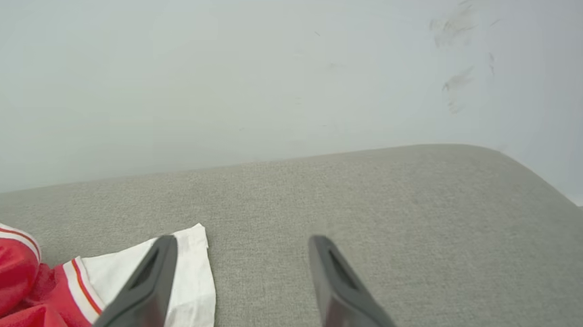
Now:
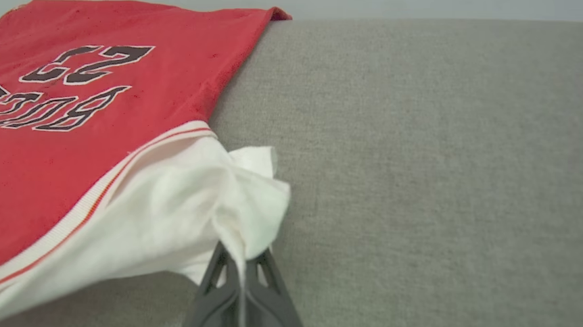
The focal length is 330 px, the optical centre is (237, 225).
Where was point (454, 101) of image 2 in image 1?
[335, 211]
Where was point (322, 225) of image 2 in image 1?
[270, 301]
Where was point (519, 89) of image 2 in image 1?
[372, 198]
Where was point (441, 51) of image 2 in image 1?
[323, 179]
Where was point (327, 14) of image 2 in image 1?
[248, 152]
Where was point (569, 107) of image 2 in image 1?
[402, 204]
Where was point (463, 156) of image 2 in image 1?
[345, 245]
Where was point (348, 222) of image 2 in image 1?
[285, 297]
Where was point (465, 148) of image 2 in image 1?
[345, 240]
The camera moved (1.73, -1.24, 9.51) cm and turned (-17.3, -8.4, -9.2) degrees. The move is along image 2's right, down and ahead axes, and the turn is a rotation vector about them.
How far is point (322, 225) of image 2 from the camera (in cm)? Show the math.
Same point in image 1: (270, 301)
Lens distortion: small
Without the rotation = (270, 301) rotated by (17.3, 8.4, 9.2) degrees = (314, 209)
Disparity in y = 209 - 225 = -16 px
Pixels from centre = 209 - 225 = -16 px
Depth = (focal length * move down - pixels from centre * move ahead) / disparity = (330 * (-1.24) - (-16) * 9.51) / (-16) = (-409.2 - (-152.16)) / (-16) = -257.04 / (-16) = 16.1 cm
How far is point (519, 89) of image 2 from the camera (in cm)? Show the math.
Same point in image 1: (372, 198)
Lens distortion: too large to triangulate
Depth ≈ 20.5 cm
